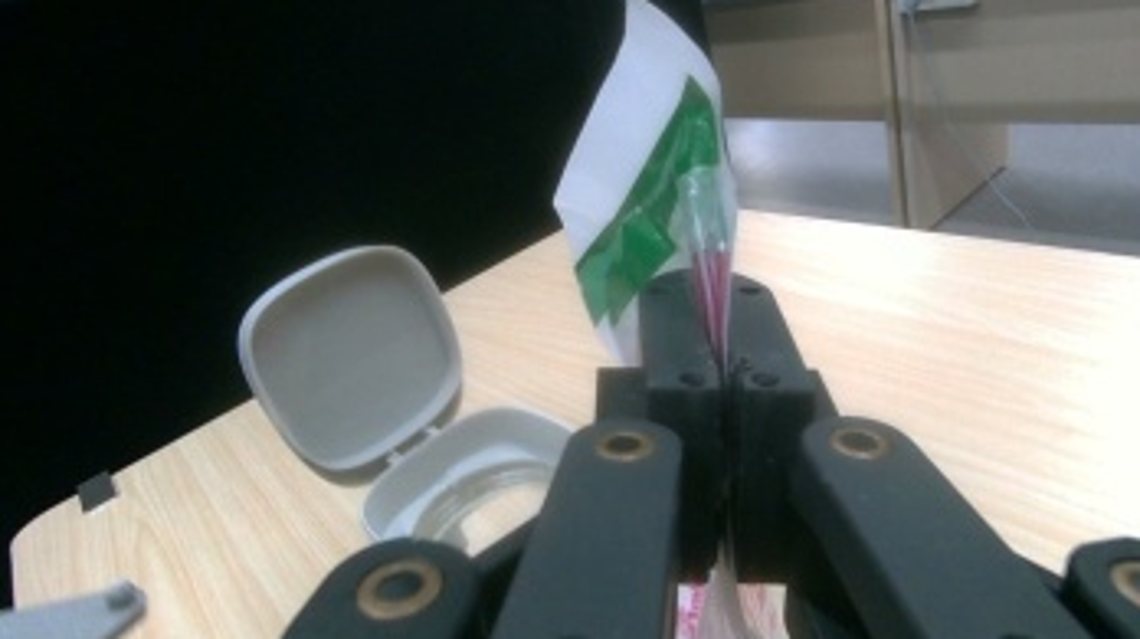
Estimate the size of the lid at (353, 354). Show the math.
Physical span ~ 7.5 cm
Edge pixels: (269, 411), (441, 296)
Apparent span = sqrt((441 - 269)**2 + (411 - 296)**2) = 207 px
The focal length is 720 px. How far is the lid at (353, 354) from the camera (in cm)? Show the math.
Depth = focal length * physical span / apparent span = 720 * 7.5 / 207 = 26.1 cm
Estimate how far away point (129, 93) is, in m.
0.817
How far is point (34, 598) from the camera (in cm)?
41.6
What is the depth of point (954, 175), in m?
1.894
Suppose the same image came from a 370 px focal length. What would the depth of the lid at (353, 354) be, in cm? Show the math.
Depth = focal length * physical span / apparent span = 370 * 7.5 / 207 = 13.4 cm
